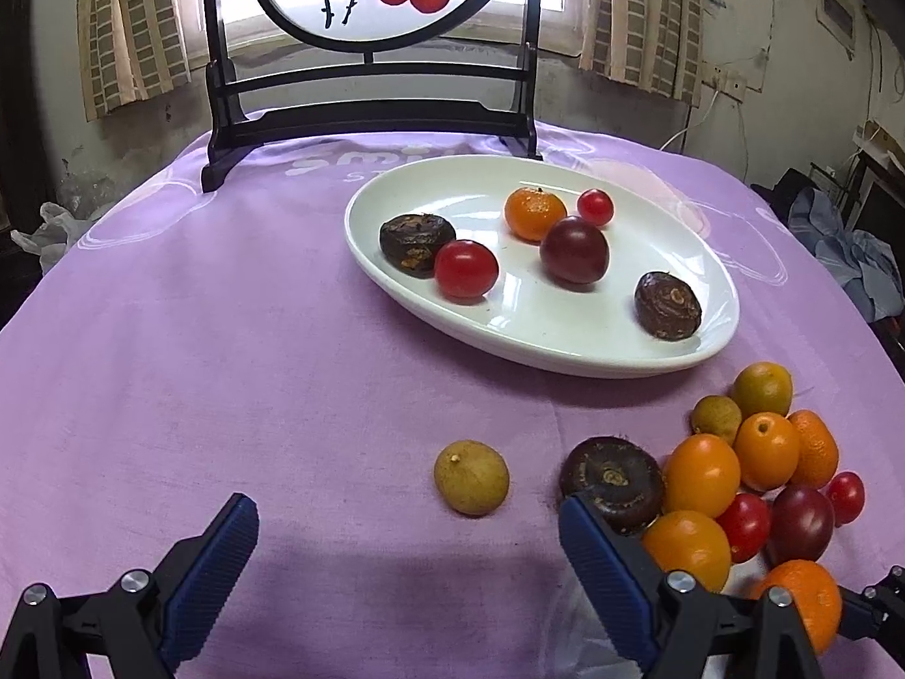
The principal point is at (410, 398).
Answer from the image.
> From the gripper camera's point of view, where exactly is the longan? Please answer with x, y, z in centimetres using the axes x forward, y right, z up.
[13.0, 2.1, -2.9]
